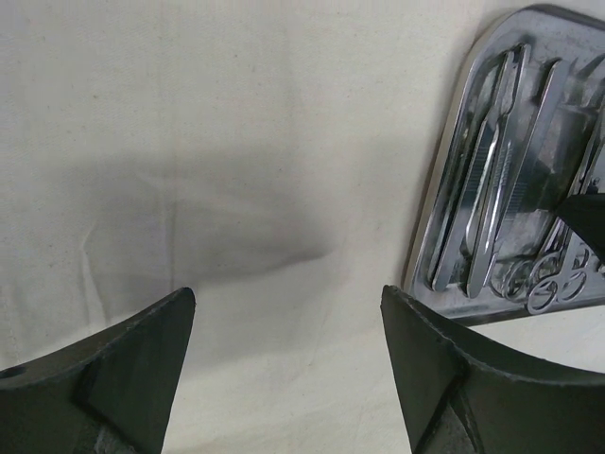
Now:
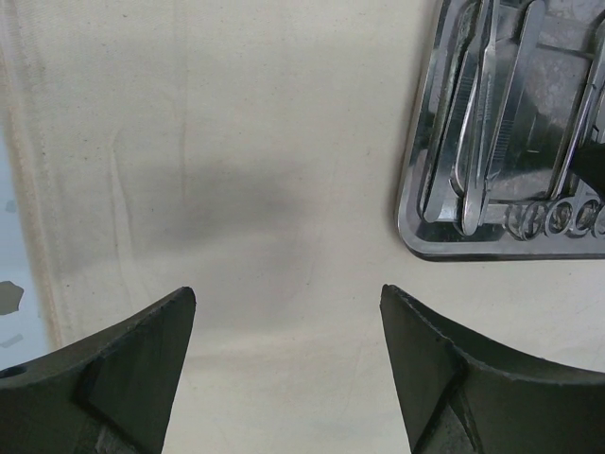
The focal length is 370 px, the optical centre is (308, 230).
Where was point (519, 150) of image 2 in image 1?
[528, 211]
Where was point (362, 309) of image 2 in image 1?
[364, 377]
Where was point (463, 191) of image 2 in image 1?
[471, 256]
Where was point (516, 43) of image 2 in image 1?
[537, 106]
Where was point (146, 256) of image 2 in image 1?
hidden
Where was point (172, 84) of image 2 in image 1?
[157, 173]
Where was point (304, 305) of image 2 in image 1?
[305, 382]
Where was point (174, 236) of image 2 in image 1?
hidden
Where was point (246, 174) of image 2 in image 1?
[244, 263]
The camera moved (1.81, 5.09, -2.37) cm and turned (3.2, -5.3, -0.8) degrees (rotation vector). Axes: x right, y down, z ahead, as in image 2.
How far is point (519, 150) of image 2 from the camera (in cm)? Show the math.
In image 1: (528, 211)
Lens distortion: small
Corrected for the turn = (528, 211) rotated by (-3.2, 5.3, 0.8) degrees = (577, 235)
Parallax in y = 235 - 150 = 85 px
Pixels from centre = 235 - 230 = 5 px
Depth = (focal length · move down - pixels from centre · move ahead) / parallax = (370 · 5.09 - 5 · (-2.37)) / 85 = (1883.3 - (-11.85)) / 85 = 1895.15 / 85 = 22.3 cm
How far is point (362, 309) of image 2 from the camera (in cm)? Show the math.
In image 1: (364, 377)
Lens distortion: small
Corrected for the turn = (364, 377) rotated by (-3.2, 5.3, 0.8) degrees = (399, 406)
Parallax in y = 406 - 309 = 97 px
Pixels from centre = 406 - 230 = 176 px
Depth = (focal length · move down - pixels from centre · move ahead) / parallax = (370 · 5.09 - 176 · (-2.37)) / 97 = (1883.3 - (-417.12)) / 97 = 2300.42 / 97 = 23.7 cm
